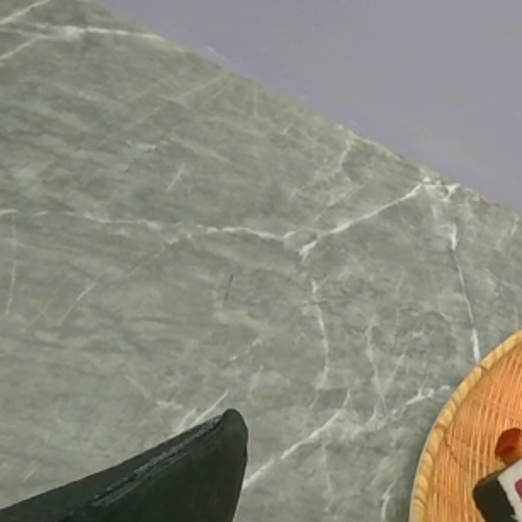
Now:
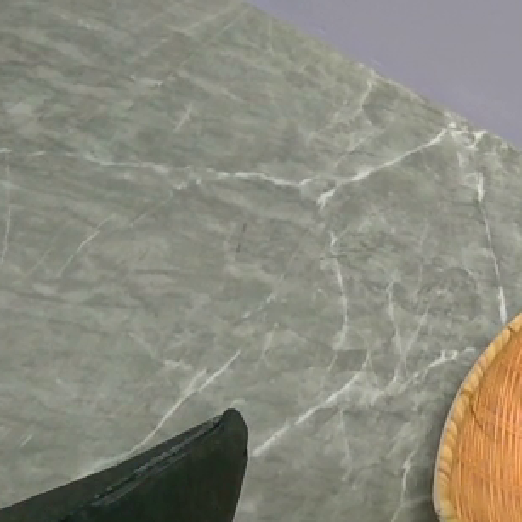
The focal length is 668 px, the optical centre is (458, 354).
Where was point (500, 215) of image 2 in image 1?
[473, 262]
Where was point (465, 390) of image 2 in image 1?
[439, 424]
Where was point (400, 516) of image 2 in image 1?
out of view
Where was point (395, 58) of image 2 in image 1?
[372, 120]
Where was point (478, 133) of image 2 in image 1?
[451, 187]
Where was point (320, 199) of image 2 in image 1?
[302, 250]
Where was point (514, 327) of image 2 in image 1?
[485, 365]
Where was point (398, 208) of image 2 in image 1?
[376, 257]
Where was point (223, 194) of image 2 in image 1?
[212, 247]
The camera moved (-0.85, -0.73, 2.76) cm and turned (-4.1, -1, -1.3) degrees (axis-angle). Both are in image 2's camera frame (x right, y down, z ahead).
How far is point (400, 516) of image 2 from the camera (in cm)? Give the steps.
In image 1: out of view, so can't triangulate
Depth by eye ≈ 35.8 cm
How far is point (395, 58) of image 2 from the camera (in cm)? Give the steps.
In image 1: (372, 120)
Lens distortion: small
Without the rotation = (372, 120) rotated by (4.1, 1, 1.3) degrees = (388, 64)
Parallax in x = 388 − 395 = -7 px, too small to triangulate
Depth by eye ≈ 52.4 cm
